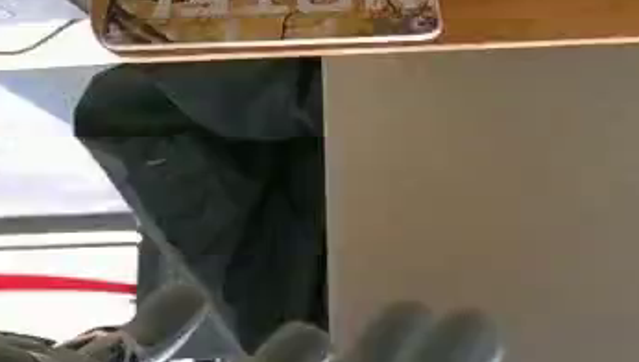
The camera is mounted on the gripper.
Is pixel column 351, row 84 less than 20 centimeters out from the lens? Reply YES or NO.
=> NO
what depth is pixel column 414, row 204 at
Measure in cm.
=> about 32.6 centimeters
Which is the more distant of pixel column 372, row 196 and pixel column 268, row 43?
=> pixel column 372, row 196
Depth estimate for pixel column 551, row 348, please. Measure in cm.
=> about 29.4 centimeters
What's the distance to pixel column 159, row 32 from the camera position (cm)?
=> about 12.9 centimeters
Estimate how far from the lens pixel column 584, row 194 is. Measure in cm.
=> about 32.5 centimeters
Pixel column 268, row 43 is how far from pixel column 159, row 32 (cm)?
=> about 1.8 centimeters
Not the pixel distance, the real one: how far is pixel column 414, row 204 from pixel column 372, row 196 (cm)?
=> about 1.7 centimeters
